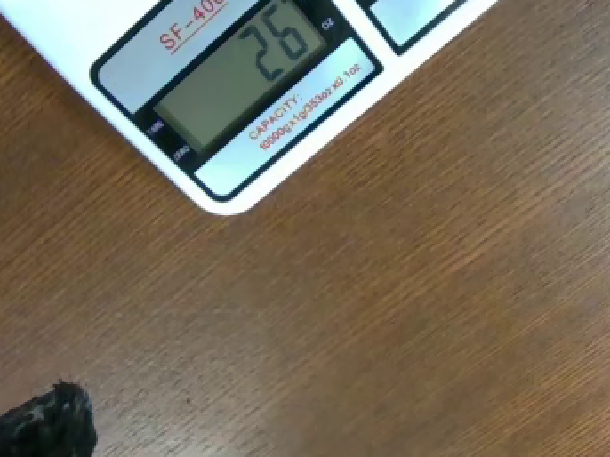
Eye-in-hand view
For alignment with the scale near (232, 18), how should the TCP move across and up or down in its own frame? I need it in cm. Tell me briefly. You'd move 4 cm to the left and 5 cm up.
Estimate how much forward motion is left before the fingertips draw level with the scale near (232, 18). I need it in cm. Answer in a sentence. The remaining forward travel before the fingers are even with the scale is 10 cm.
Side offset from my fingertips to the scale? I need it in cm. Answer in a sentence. Taken left-right from the claw, the scale is located 4 cm to the left.
